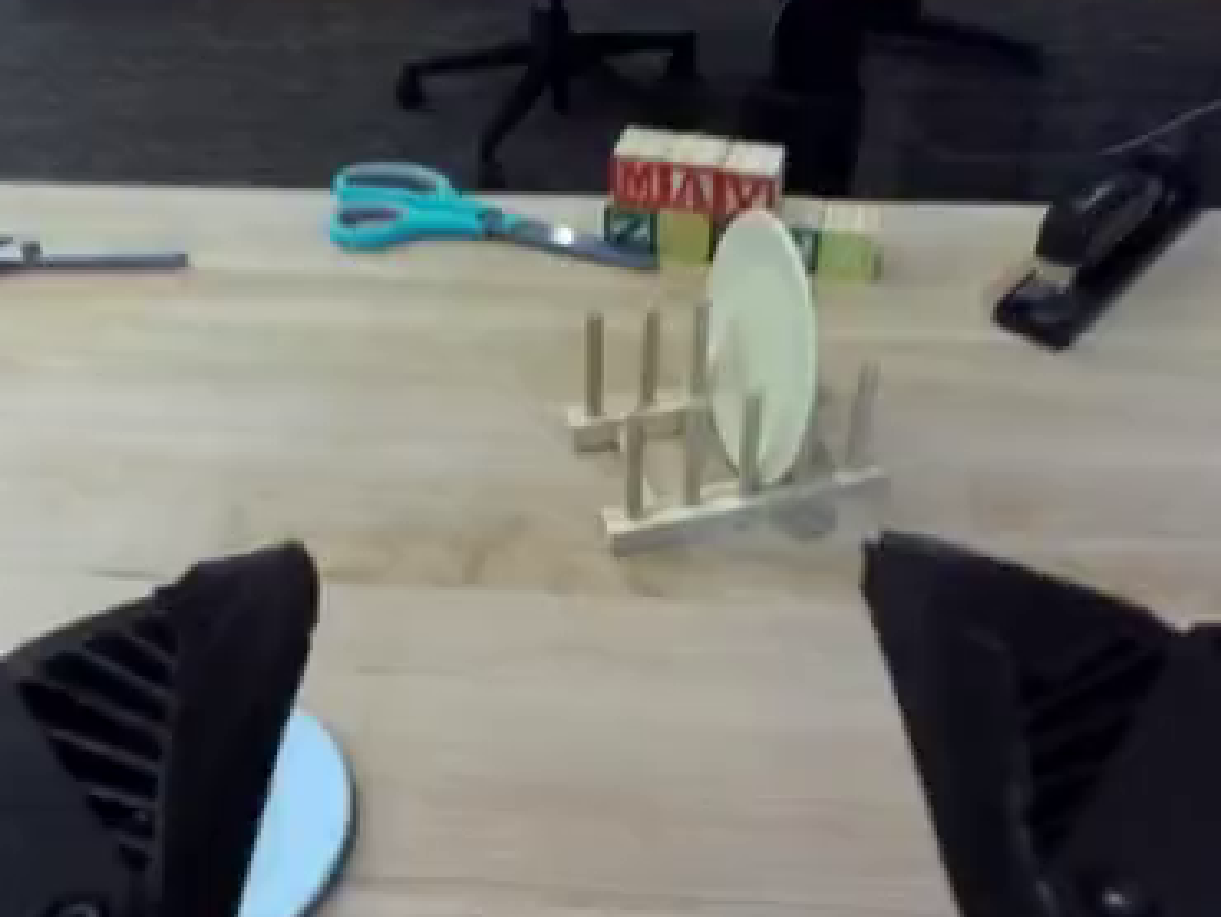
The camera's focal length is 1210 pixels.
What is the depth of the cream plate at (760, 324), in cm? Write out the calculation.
Actual size ≈ 11.0 cm
Opposite edges: (763, 212), (763, 479)
Apparent size = 479 - 212 = 267 px
Depth = focal length × actual size / apparent size = 1210 × 11.0 / 267 = 49.9 cm
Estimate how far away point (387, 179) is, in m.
0.753
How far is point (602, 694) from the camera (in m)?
0.469
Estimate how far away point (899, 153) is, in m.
2.483
